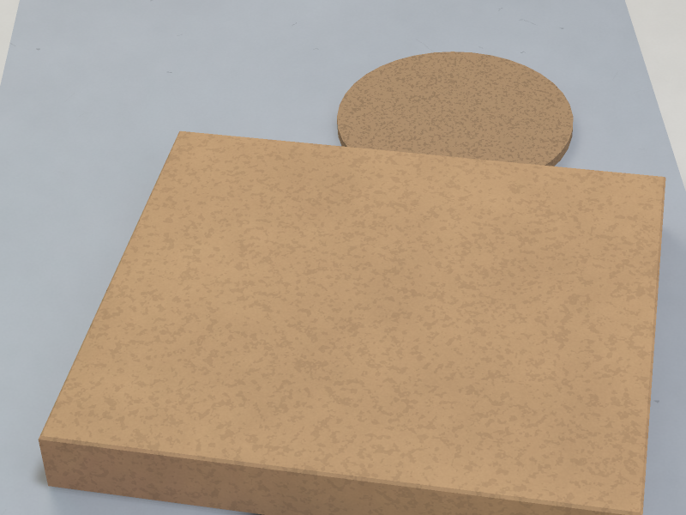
Question: How far is the coaster near (458, 110) from where the picture was taken? I need it in inches. Round it. Say it as you would aloud.
Answer: twenty-four inches

Question: How far is the box near (370, 337) from where the picture was taken? I need it in inches. Round it. Say it as you would aloud.
Answer: nineteen inches

Question: How far is the surface at (144, 238) from where the picture was taken? I need it in inches. Round it. Say it as you would aloud.
Answer: twenty-one inches

Question: How far is the surface at (327, 90) from where the picture was taken? I need it in inches. Round it. Say it as you would aloud.
Answer: twenty-five inches

